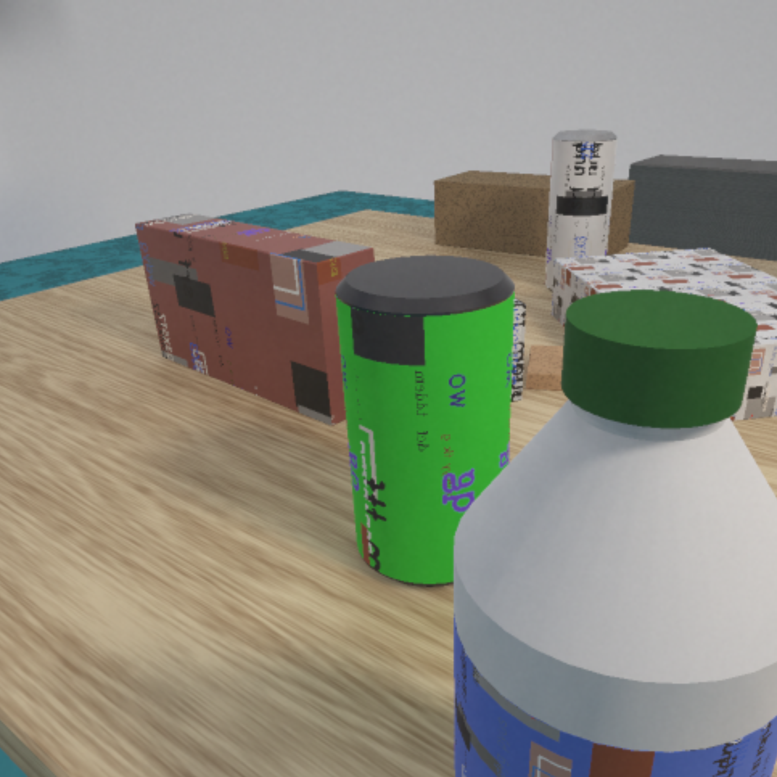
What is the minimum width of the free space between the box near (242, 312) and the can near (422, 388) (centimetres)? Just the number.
10

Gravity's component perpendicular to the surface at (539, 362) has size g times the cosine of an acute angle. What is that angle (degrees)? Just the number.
0

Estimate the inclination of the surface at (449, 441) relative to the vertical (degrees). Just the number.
0

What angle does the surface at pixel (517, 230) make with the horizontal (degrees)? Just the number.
90

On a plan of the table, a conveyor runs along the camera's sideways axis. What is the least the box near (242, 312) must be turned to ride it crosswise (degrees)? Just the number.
46

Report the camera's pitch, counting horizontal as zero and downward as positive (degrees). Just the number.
24

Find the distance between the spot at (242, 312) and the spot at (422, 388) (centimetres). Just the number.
23

